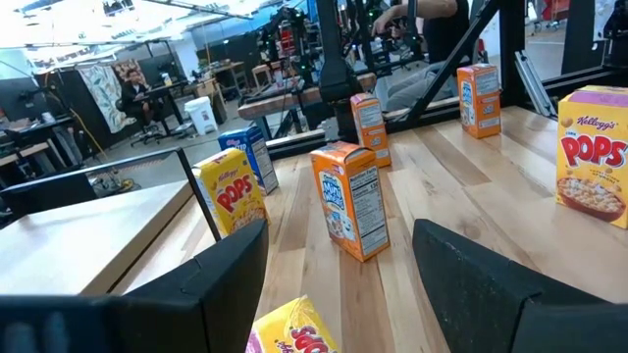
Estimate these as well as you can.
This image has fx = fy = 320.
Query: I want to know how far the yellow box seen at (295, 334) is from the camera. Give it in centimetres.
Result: Roughly 13.7 centimetres.
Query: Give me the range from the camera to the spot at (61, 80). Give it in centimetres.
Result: About 383.7 centimetres.
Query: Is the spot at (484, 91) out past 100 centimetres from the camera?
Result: no
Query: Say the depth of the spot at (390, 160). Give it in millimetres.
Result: I'd estimate 575 millimetres.
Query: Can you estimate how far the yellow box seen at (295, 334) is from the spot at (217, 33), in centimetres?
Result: Just about 487.5 centimetres.
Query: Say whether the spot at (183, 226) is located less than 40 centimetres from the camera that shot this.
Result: no
